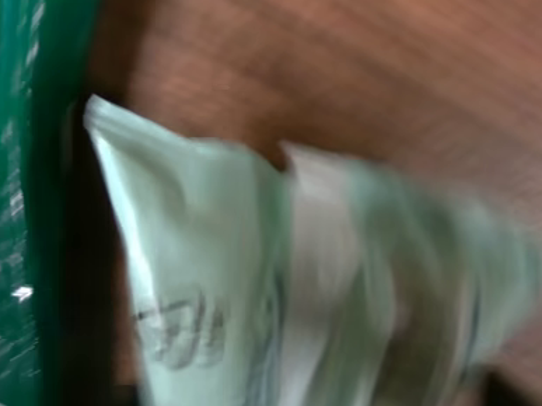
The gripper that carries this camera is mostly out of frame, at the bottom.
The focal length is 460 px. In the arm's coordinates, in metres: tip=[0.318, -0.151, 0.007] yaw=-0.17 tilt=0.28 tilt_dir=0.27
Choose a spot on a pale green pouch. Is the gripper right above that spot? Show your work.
Pale green pouch: at (332, 286)
Where the gripper would land: (318, 361)
Offset right in the image: about 0.004 m
Offset up in the image: about 0.018 m
Image right, in the arm's axes = (cos(yaw), sin(yaw)) = (cos(-0.17), sin(-0.17)) = (0.986, -0.169)
Image up, in the arm's axes = (-sin(yaw), cos(yaw)) = (0.169, 0.986)
Move = offset right * image right + offset up * image up = 0.004 * (0.986, -0.169) + 0.018 * (0.169, 0.986) = (0.007, 0.017) m
Goal = tip + move = (0.318, -0.151) + (0.007, 0.017) = (0.325, -0.134) m
Distance to move = sqrt(0.007^2 + 0.017^2) = 0.018 m
Lined up (within 0.02 m)? 0.018 < 0.02, so yes
